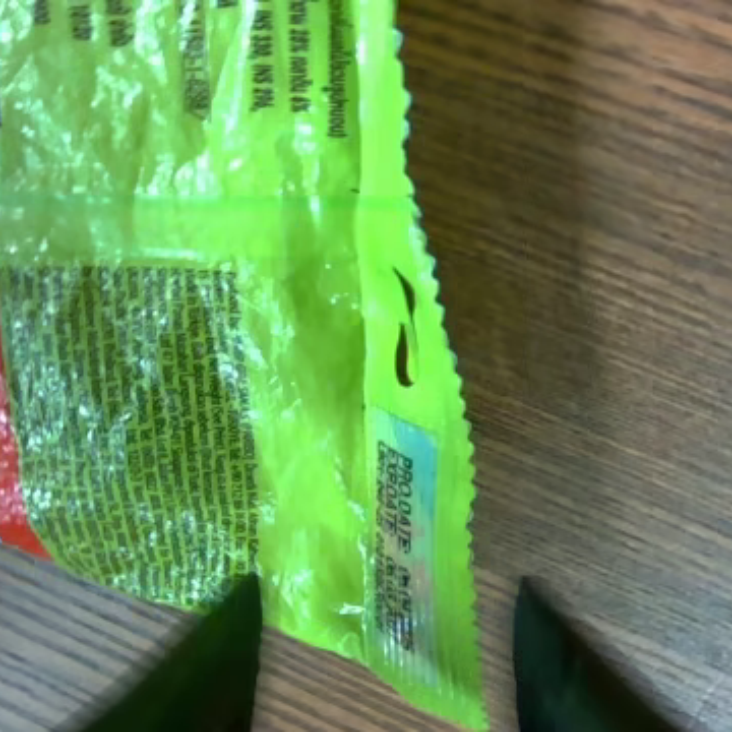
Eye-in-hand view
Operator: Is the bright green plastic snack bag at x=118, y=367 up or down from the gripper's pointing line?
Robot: Up
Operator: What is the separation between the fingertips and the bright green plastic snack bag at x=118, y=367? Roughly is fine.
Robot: About 5 cm
